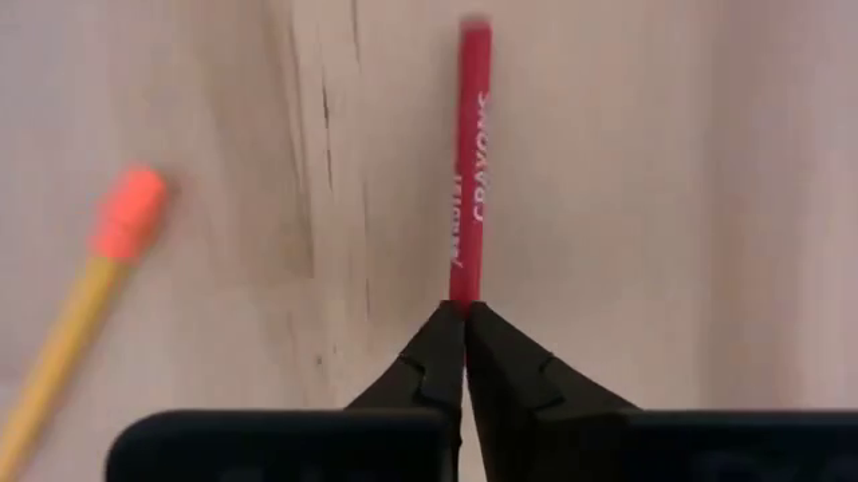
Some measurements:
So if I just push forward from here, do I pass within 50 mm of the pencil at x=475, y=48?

no

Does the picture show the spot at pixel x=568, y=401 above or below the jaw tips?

below

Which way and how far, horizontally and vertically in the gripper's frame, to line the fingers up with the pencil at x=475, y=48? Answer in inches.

right 0.1 in, then up 2.5 in

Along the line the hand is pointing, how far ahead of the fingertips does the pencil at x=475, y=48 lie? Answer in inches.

about 1.0 in

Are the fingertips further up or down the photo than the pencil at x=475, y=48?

down

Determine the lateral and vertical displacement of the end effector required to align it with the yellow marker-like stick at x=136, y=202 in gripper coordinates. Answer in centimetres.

left 8.7 cm, then up 2.5 cm

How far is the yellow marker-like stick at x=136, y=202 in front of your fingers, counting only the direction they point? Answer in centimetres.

about 1.5 cm

